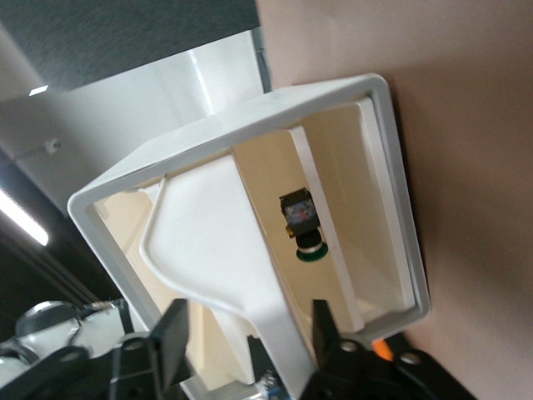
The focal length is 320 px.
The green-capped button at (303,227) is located 0.200 meters from the end effector's fingertips.
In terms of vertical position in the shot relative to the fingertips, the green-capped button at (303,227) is further up.
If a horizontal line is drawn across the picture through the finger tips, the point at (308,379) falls below it.
